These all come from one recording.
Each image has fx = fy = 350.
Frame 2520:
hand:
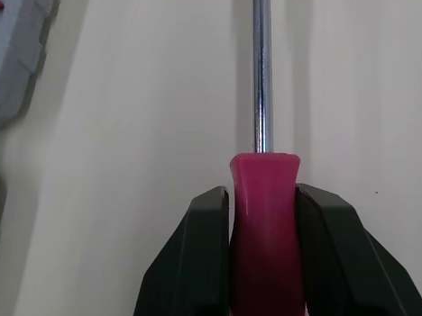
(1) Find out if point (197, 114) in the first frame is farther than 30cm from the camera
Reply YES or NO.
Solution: NO
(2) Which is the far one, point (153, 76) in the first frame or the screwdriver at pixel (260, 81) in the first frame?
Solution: point (153, 76) in the first frame
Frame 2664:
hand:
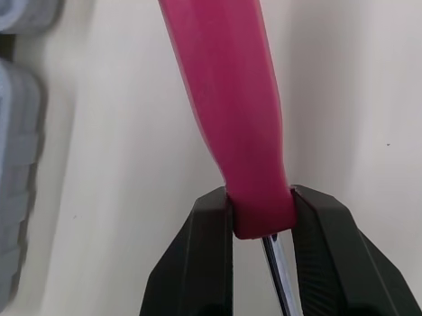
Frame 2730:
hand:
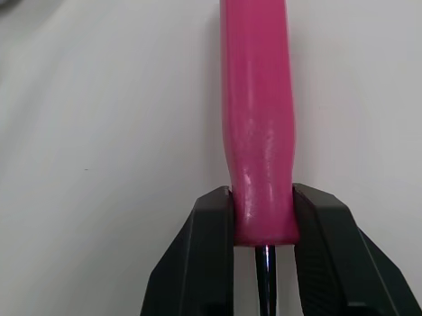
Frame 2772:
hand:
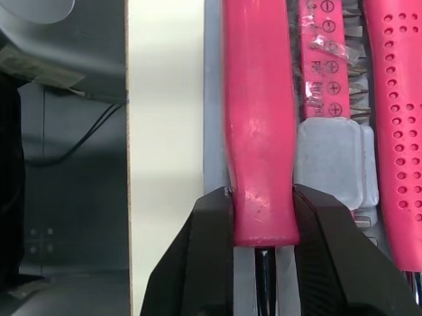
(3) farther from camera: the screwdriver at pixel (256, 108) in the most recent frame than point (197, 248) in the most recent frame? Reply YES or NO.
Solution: YES
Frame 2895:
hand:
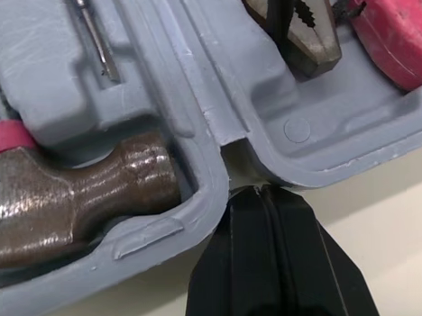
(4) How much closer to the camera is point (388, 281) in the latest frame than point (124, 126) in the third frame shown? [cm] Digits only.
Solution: 2.6
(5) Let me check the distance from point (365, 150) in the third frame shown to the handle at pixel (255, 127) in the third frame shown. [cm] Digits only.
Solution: 4.1
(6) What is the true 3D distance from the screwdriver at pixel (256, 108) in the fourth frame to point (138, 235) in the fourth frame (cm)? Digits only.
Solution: 7.2
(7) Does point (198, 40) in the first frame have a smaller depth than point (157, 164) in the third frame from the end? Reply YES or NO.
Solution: NO
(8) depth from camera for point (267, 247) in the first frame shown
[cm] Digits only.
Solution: 8.5
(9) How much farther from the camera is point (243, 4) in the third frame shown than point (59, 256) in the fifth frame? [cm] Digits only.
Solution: 2.3
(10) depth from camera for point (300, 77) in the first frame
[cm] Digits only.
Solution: 12.7
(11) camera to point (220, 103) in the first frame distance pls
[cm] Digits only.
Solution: 12.9
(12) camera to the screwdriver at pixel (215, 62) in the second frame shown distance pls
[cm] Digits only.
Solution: 7.5
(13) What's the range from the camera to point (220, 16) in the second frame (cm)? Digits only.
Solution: 7.2
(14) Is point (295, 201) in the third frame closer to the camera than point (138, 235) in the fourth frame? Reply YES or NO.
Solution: YES
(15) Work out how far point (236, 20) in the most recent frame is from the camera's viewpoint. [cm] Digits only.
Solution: 10.1
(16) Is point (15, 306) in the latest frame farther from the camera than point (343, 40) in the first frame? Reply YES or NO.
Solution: NO
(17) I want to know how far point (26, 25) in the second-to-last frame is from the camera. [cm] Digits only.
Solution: 22.9
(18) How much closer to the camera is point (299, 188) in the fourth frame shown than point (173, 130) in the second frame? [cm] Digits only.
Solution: 3.9
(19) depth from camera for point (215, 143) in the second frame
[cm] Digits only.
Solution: 8.2
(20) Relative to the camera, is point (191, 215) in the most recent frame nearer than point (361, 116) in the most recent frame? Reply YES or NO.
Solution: YES
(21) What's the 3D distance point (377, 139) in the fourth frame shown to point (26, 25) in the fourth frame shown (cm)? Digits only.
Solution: 21.8
